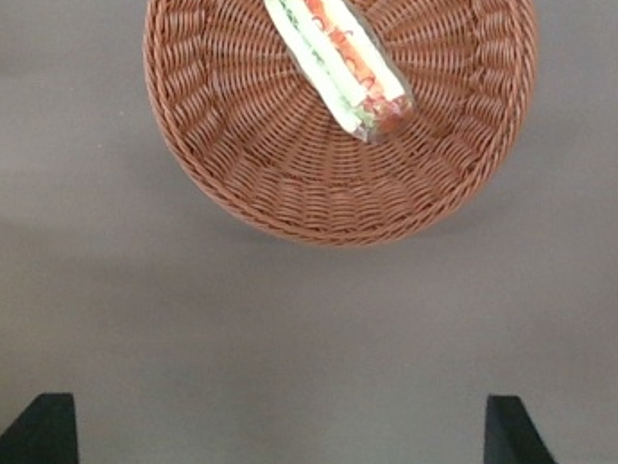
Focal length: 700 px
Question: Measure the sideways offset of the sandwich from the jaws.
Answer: right by 1.5cm

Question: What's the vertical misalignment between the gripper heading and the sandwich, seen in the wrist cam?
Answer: up by 8.9cm

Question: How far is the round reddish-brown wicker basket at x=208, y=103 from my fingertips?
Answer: around 43.2cm

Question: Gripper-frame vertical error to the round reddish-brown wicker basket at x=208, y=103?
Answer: up by 4.9cm

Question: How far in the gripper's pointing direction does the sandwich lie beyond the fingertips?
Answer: around 32.9cm

